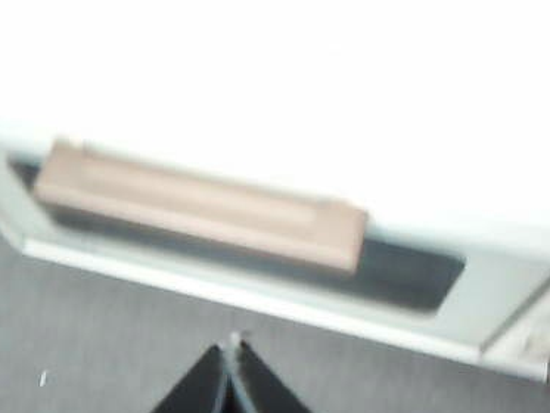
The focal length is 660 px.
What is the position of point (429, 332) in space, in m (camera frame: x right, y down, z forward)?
(0.090, 0.073, 0.390)

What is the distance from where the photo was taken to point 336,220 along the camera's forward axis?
25.7 centimetres

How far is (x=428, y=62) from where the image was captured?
26.8cm

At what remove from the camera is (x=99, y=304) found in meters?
0.438

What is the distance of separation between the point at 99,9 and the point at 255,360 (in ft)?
0.689

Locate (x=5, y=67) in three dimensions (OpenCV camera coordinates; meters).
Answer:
(-0.111, -0.057, 0.270)

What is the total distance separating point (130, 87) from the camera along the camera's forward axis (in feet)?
0.873

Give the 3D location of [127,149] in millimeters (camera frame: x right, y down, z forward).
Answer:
(-59, -23, 265)

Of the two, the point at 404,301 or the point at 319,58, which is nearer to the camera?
the point at 319,58

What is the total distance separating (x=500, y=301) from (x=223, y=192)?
148mm

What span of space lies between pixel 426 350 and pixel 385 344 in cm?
2.6

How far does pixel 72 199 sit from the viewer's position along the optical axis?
26.4 centimetres

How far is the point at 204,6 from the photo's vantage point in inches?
11.08

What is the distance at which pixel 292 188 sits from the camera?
26.0 centimetres

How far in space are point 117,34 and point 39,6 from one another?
0.038 m

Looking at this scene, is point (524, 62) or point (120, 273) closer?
point (524, 62)

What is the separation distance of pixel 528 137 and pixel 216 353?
0.175 metres

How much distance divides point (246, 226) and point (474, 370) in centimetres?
23.3

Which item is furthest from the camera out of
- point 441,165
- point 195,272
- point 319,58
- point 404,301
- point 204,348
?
point 204,348

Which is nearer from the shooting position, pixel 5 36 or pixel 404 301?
pixel 5 36

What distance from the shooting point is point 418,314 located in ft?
1.206

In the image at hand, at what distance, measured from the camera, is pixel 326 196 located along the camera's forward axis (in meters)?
0.260

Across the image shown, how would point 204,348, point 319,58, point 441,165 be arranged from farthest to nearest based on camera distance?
1. point 204,348
2. point 319,58
3. point 441,165
